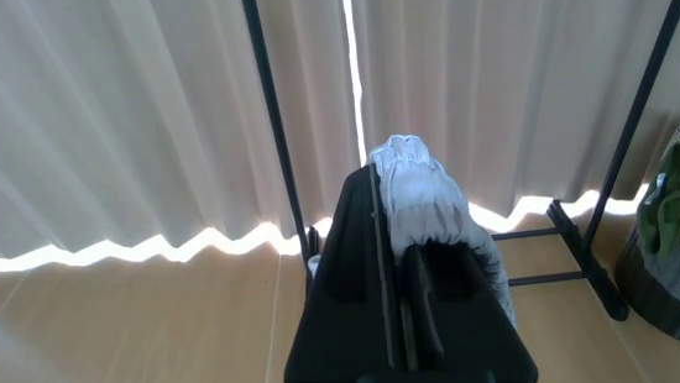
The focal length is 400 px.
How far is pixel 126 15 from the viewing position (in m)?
0.823

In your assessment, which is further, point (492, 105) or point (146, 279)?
point (146, 279)

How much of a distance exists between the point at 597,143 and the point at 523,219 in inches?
11.22

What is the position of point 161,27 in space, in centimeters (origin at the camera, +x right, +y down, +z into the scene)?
(-35.3, -32.5, 81.2)

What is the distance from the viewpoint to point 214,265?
1.200m

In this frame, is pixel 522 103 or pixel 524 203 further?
pixel 524 203

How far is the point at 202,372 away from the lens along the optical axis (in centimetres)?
95.8

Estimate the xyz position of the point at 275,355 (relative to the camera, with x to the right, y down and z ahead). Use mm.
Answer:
(-155, 393, 965)

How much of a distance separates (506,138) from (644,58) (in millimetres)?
346

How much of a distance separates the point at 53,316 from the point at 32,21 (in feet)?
2.568

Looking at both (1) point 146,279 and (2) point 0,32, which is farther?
(1) point 146,279

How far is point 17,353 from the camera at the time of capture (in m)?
1.070

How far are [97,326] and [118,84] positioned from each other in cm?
64.9

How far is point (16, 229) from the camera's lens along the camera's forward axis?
47.69 inches

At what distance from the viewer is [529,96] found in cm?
94.3

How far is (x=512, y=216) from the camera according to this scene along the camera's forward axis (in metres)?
1.176

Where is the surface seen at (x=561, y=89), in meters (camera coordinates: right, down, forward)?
(0.535, -0.246, 0.949)

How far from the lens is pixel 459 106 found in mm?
968

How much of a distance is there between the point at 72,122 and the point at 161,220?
338 millimetres

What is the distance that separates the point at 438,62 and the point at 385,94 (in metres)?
0.138

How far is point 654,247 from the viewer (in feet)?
2.260
